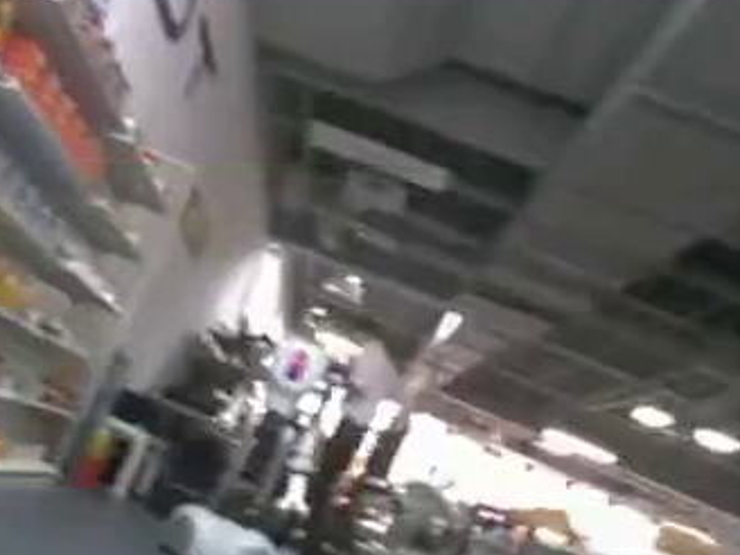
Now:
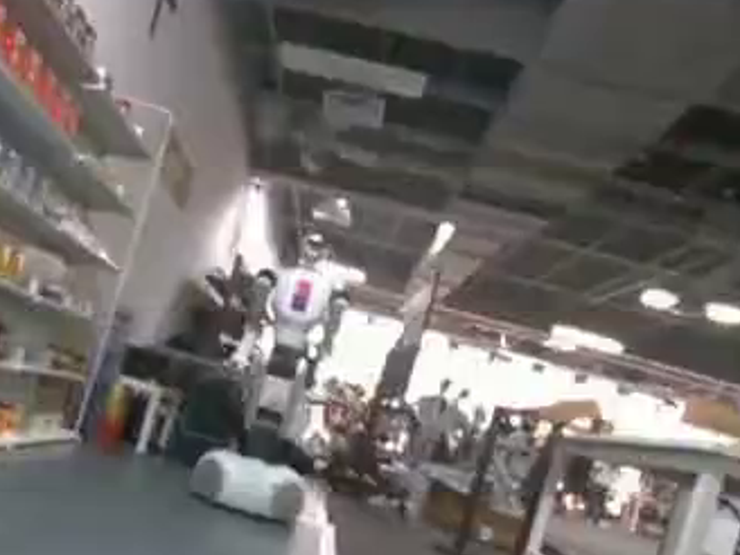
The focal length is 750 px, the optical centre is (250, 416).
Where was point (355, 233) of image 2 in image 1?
[362, 310]
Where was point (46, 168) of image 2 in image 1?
[63, 207]
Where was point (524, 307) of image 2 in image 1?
[520, 406]
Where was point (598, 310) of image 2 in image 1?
[593, 419]
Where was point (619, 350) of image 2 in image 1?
[609, 462]
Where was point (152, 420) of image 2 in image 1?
[134, 466]
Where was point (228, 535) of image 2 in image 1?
out of view
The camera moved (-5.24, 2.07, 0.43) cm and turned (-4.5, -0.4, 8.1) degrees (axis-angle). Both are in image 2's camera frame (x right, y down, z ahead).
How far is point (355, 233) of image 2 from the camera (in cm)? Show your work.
Same point in image 1: (362, 310)
Lens distortion: small
Without the rotation = (362, 310) rotated by (4.5, 0.4, -8.1) degrees = (349, 234)
Shift in x = 349 - 355 = -6 px, too small to triangulate
Depth ≈ 747.6 cm
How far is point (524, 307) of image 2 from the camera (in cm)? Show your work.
Same point in image 1: (520, 406)
Lens distortion: small
Without the rotation = (520, 406) rotated by (4.5, 0.4, -8.1) degrees = (519, 308)
Shift in x = 519 - 524 = -5 px, too small to triangulate
Depth ≈ 707.6 cm
